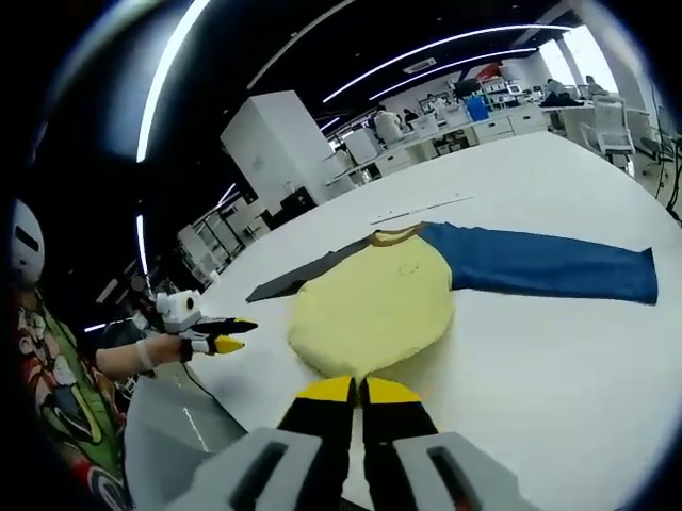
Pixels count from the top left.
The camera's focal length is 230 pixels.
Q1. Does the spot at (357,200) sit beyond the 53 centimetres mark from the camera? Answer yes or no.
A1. Yes

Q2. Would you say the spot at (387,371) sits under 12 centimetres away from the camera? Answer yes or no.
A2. No

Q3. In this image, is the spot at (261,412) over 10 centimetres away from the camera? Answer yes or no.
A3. Yes

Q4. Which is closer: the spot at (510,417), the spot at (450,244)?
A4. The spot at (510,417)

